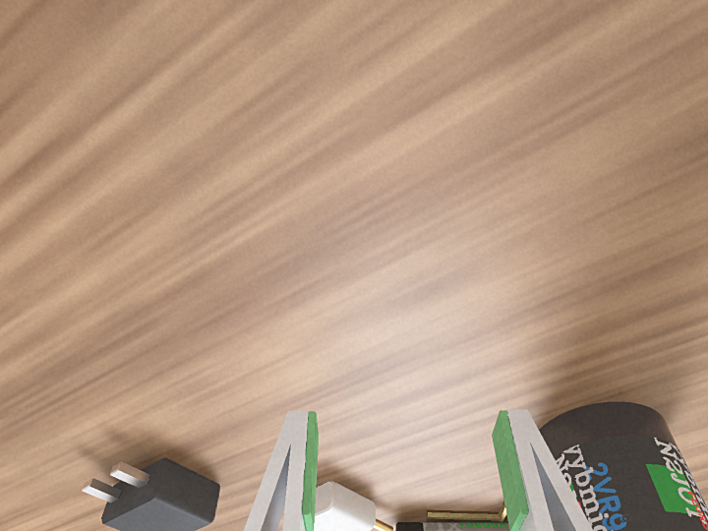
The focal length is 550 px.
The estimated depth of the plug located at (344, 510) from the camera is 255 mm.
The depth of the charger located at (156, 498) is 235 mm.
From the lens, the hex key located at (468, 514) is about 279 mm away.
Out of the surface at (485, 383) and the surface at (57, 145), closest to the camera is the surface at (57, 145).
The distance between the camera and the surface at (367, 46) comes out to 129 mm.
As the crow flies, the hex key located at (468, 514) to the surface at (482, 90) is 223 mm.
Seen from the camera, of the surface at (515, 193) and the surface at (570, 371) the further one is the surface at (570, 371).
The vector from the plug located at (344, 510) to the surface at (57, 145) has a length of 196 mm.
